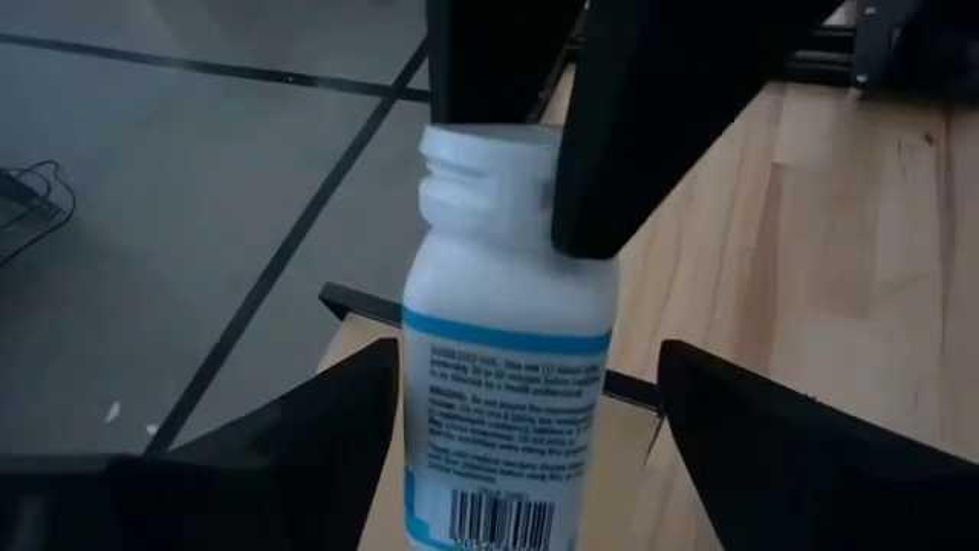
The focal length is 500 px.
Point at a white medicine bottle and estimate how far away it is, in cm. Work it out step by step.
Pixel: (497, 381)
Endpoints: (403, 336), (609, 336)
Span in pixels = 609 - 403 = 206 px
True span: about 3.3 cm
Distance from the camera = focal length * true span / span in pixels = 500 * 3.3 / 206 = 8.0 cm
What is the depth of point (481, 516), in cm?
8.8
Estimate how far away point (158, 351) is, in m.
1.582
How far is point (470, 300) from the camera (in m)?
0.075
